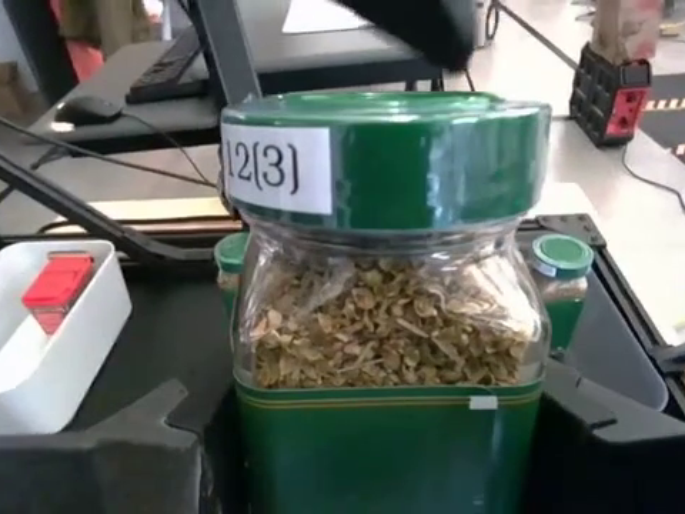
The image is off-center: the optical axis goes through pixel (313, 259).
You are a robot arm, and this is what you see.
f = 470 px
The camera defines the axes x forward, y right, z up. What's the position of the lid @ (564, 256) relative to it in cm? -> (36.8, 19.6, 0.3)
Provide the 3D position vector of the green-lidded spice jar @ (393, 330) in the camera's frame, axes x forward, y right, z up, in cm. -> (6.6, 1.1, -1.0)
